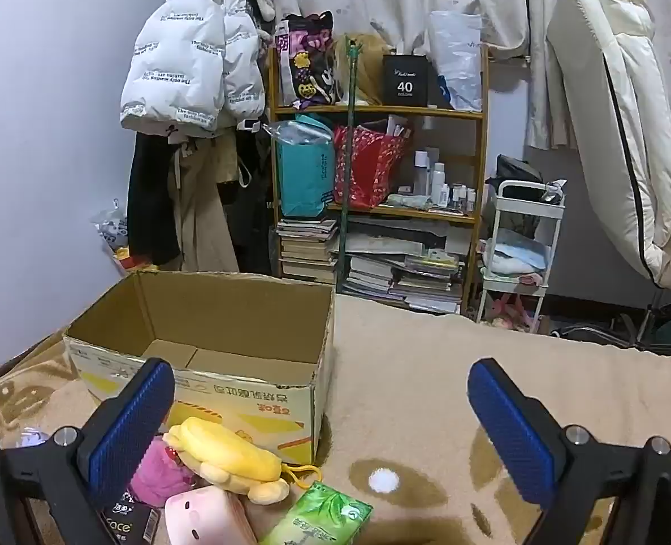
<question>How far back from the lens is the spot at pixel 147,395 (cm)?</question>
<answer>It's about 8.1 cm away.</answer>
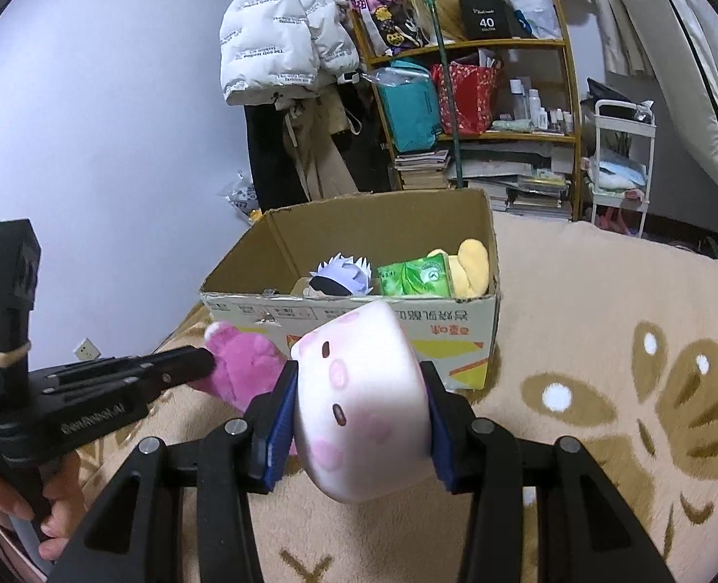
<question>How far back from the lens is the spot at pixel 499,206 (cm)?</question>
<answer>It's about 99.7 cm away.</answer>
